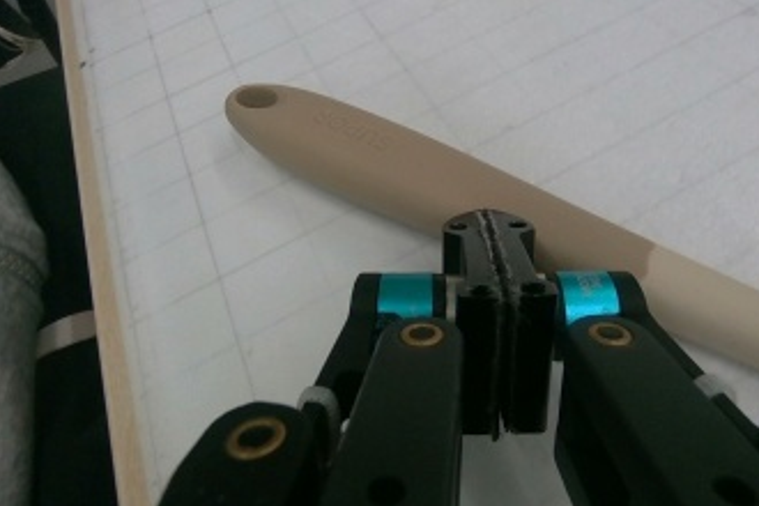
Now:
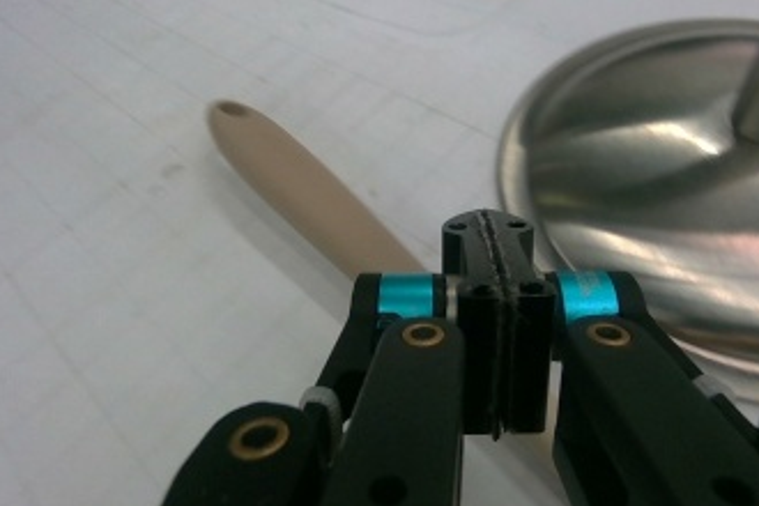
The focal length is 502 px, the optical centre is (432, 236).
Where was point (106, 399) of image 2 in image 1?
[408, 61]
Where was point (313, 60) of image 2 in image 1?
out of view
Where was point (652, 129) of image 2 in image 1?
out of view
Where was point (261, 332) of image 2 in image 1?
[560, 41]
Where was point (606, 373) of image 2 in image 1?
on the gripper
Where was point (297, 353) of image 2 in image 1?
[596, 63]
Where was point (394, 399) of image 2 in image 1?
on the gripper
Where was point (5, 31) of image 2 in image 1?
out of view
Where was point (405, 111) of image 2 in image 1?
out of view
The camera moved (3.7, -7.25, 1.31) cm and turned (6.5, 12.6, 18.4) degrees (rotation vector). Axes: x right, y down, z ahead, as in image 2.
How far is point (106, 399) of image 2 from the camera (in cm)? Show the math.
Match in image 1: (408, 61)
Lens distortion: small
With the camera's turn undone = (408, 61) rotated by (-6.5, -12.6, -18.4) degrees = (252, 150)
Disparity in y = 150 − 399 = -249 px
Pixels from centre = 150 − 236 = -86 px
Depth = (focal length × move down − pixels from centre × move ahead) ÷ disparity = (502 × (-7.25) − (-86) × 1.31) ÷ (-249) = (-3639.5 − (-112.66)) ÷ (-249) = -3526.84 ÷ (-249) = 14.2 cm
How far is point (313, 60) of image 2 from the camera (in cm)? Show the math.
Match in image 1: out of view, so can't triangulate
Estimated depth ≈ 21.6 cm
